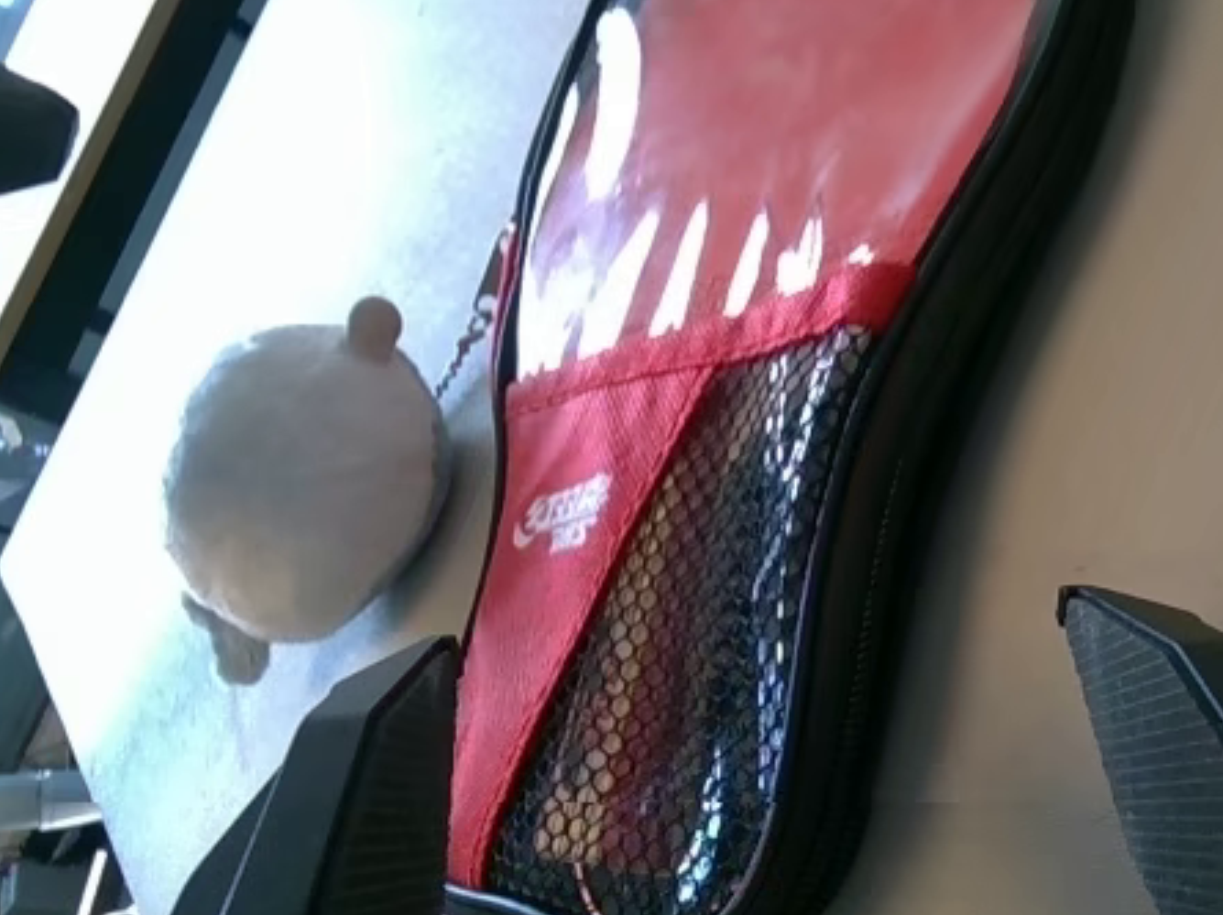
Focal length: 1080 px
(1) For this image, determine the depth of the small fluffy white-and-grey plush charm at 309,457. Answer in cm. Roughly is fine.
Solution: Looks like 28 cm.
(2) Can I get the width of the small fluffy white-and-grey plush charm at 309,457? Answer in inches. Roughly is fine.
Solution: 3 in
